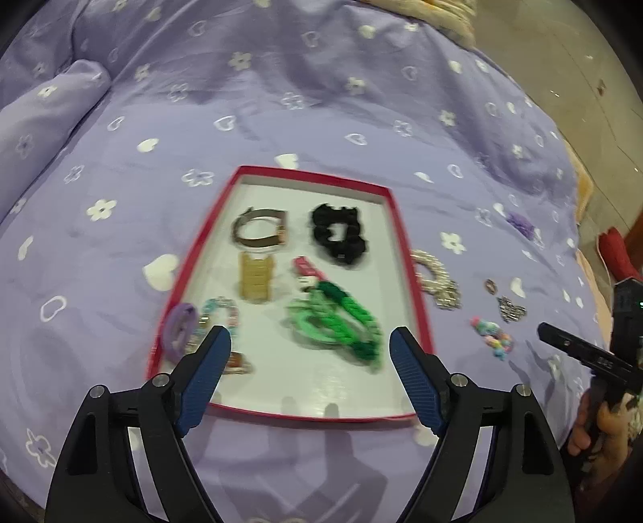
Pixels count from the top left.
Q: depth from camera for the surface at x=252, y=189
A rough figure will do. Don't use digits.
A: Thirty-one centimetres.
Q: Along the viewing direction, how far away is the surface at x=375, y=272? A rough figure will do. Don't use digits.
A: Twenty-six centimetres.
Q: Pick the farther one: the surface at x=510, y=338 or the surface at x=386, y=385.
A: The surface at x=510, y=338.
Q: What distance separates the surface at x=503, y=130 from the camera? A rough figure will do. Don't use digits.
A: Forty-three centimetres.
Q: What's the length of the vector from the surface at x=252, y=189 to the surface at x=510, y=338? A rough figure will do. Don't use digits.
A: Thirty-eight centimetres.
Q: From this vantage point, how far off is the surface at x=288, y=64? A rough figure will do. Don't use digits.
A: Thirty-seven centimetres.
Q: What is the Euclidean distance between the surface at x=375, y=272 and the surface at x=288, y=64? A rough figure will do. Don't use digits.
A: Forty-three centimetres.
